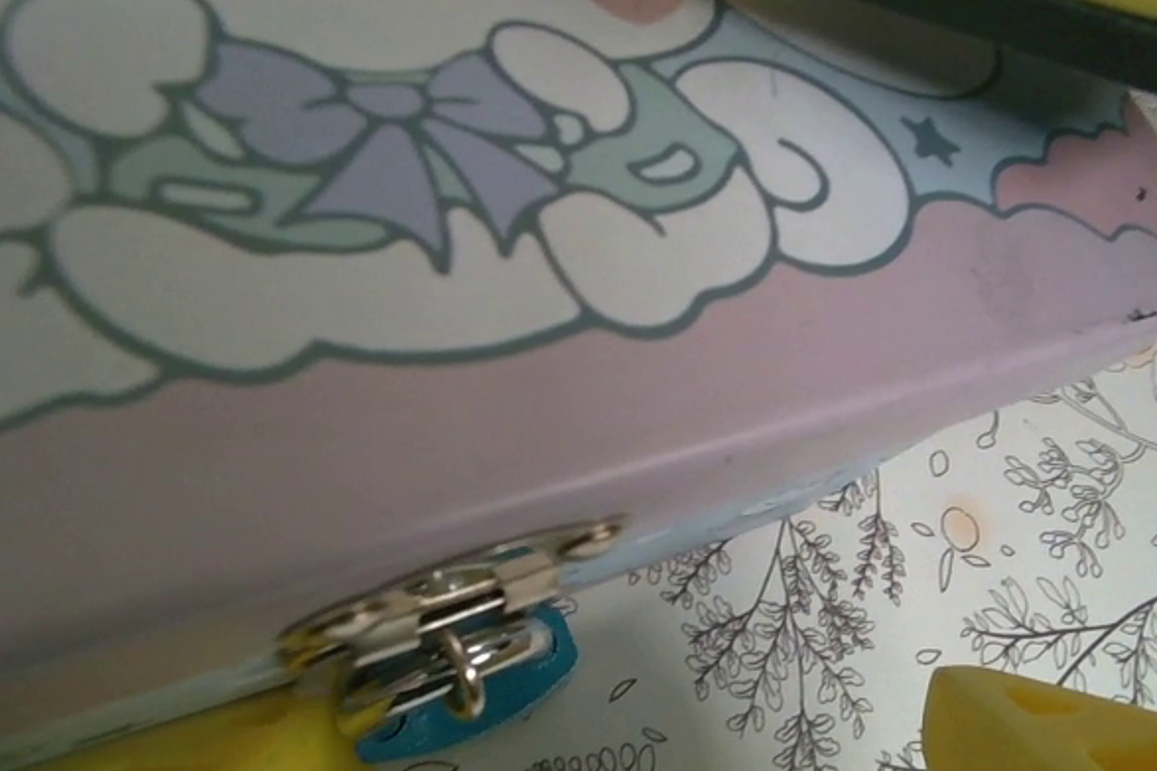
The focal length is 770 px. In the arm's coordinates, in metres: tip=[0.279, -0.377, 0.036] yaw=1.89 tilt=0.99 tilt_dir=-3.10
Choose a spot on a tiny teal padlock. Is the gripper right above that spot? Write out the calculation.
Tiny teal padlock: at (519, 689)
Where the gripper would land: (599, 722)
Error right in the picture ~ -0.014 m
Error up in the picture ~ 0.002 m
Picture right, in the arm's axes = (cos(yaw), sin(yaw)) = (cos(1.89), sin(1.89)) = (-0.314, 0.949)
Picture up, in the arm's axes = (-sin(yaw), cos(yaw)) = (-0.949, -0.314)
Move = error right * picture right + error up * picture up = -0.014 * (-0.314, 0.949) + 0.002 * (-0.949, -0.314) = (0.002, -0.014) m
Goal = tip + move = (0.279, -0.377) + (0.002, -0.014) = (0.281, -0.391) m
Distance to move = sqrt(0.002**2 + (-0.014)**2) = 0.014 m
Lined up (within 0.02 m)? 0.014 < 0.02, so yes
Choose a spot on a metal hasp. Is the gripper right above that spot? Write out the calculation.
Metal hasp: at (444, 657)
Where the gripper would land: (599, 722)
Error right in the picture ~ -0.027 m
Error up in the picture ~ 0.002 m
Picture right, in the arm's axes = (cos(yaw), sin(yaw)) = (cos(1.89), sin(1.89)) = (-0.314, 0.949)
Picture up, in the arm's axes = (-sin(yaw), cos(yaw)) = (-0.949, -0.314)
Move = error right * picture right + error up * picture up = -0.027 * (-0.314, 0.949) + 0.002 * (-0.949, -0.314) = (0.007, -0.026) m
Goal = tip + move = (0.279, -0.377) + (0.007, -0.026) = (0.286, -0.403) m
Distance to move = sqrt(0.007**2 + (-0.026)**2) = 0.027 m
Lined up (within 0.02 m)? 0.027 >= 0.02, so no
